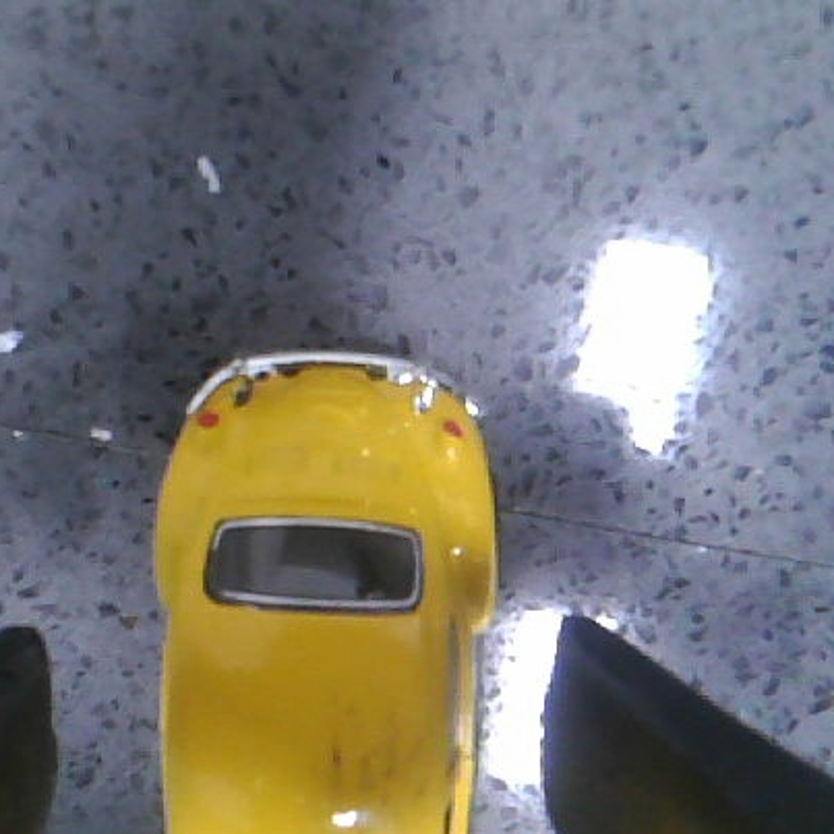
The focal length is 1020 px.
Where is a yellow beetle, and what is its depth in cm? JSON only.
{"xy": [325, 526], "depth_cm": 12.3}
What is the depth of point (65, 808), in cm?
16.9
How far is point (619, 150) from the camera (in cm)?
13.7
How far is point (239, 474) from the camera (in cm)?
12.7
